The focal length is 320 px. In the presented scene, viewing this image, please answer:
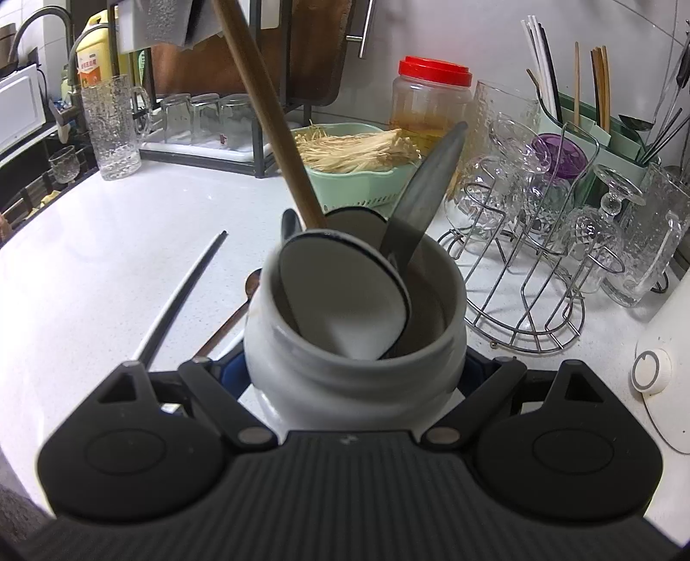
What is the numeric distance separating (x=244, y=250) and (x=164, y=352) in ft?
0.410

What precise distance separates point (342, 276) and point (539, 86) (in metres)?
0.359

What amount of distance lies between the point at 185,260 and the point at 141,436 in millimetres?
259

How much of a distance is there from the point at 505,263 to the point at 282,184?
0.915 feet

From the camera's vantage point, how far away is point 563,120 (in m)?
0.286

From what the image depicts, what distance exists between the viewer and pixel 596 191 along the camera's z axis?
23.9 centimetres

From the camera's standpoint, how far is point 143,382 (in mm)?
68

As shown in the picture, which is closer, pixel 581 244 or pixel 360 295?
pixel 360 295

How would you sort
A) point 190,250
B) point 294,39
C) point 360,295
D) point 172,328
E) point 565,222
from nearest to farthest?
1. point 360,295
2. point 172,328
3. point 565,222
4. point 190,250
5. point 294,39

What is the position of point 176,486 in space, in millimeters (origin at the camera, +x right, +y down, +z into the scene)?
(-29, 37, 38)

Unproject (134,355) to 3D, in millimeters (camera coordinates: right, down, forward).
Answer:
(-164, 69, 195)

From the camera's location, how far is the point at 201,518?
0.106 ft

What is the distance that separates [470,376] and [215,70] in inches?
20.75

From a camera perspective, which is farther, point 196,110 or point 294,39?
point 196,110

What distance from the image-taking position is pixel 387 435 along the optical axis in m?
0.053

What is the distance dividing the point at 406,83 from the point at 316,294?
34.3 centimetres

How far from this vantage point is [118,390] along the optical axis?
0.064 meters

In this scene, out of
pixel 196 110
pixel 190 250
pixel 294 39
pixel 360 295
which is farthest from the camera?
pixel 196 110

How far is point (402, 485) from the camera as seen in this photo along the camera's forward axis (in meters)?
0.042

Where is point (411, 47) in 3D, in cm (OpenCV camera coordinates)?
(8.8, -31.0, 37.2)

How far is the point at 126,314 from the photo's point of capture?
0.722 ft

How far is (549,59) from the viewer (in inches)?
9.27

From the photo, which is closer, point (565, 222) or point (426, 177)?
point (426, 177)
